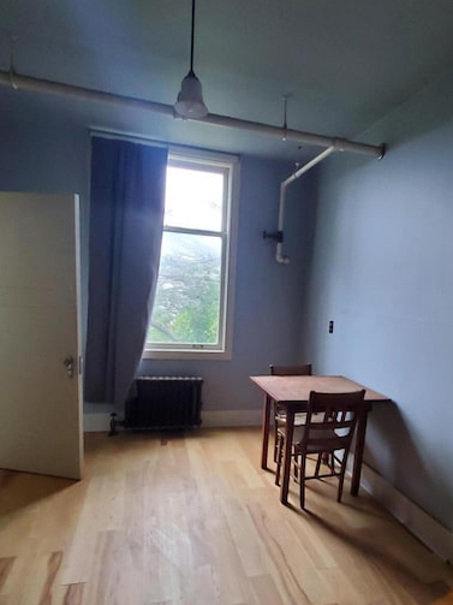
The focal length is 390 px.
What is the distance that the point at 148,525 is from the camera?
227cm

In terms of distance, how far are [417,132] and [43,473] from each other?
3.56 meters

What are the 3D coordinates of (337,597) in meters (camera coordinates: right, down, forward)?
(0.54, 1.45, 1.64)

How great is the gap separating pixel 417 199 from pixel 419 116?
0.51 metres

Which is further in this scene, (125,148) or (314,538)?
(125,148)

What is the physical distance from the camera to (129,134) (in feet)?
12.7

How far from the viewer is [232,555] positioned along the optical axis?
1.97 metres

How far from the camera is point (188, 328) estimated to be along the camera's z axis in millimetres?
4119

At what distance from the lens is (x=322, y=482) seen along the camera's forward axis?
2876 millimetres

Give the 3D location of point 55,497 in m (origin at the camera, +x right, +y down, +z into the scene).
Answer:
(-1.15, 1.36, 2.61)

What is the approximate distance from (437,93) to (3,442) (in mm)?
3812

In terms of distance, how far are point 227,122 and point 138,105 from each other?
53 cm

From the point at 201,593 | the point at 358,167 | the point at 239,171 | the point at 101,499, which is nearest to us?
the point at 201,593

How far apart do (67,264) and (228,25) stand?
1709mm

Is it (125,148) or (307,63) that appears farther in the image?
(125,148)

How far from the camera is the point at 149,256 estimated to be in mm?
3849

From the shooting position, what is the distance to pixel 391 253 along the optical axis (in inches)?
109

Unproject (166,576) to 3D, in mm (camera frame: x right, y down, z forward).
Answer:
(-301, 1405, 1813)

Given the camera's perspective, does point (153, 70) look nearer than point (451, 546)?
No

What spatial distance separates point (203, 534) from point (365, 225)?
8.41 feet

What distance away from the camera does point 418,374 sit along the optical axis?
2.33 metres

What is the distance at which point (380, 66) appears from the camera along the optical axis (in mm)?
2400

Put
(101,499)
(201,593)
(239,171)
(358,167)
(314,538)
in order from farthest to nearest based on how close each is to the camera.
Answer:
(239,171), (358,167), (101,499), (314,538), (201,593)
